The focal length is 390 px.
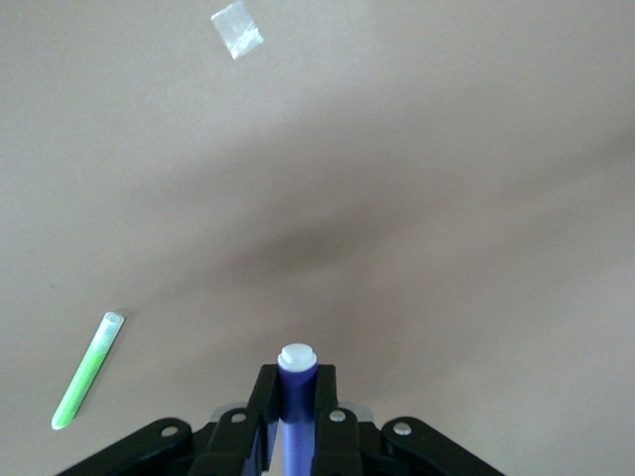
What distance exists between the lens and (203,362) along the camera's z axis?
0.355 metres

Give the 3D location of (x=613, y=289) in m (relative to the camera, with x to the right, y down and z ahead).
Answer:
(0.284, 0.045, 0.369)

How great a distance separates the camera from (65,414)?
35.2cm

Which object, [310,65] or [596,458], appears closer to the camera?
[310,65]

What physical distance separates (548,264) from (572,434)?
23.1 cm

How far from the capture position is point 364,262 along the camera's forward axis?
13.16 inches

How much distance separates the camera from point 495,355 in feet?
1.261

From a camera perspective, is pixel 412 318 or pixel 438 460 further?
pixel 412 318

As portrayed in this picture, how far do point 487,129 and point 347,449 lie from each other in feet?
0.917

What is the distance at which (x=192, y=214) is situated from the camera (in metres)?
0.305

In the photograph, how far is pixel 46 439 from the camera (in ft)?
1.209

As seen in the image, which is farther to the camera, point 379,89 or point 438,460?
point 379,89

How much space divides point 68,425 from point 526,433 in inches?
18.84

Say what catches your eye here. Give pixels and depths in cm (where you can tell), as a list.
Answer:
- small clear scrap [236,28]
- lime green marker pen [87,370]: 33.9 cm
- dark purple marker pen [295,398]: 14.4 cm

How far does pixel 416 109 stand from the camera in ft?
0.958

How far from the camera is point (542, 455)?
443 mm

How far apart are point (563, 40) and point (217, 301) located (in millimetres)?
341

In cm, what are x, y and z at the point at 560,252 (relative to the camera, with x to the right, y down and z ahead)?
(21.9, 0.9, 34.9)
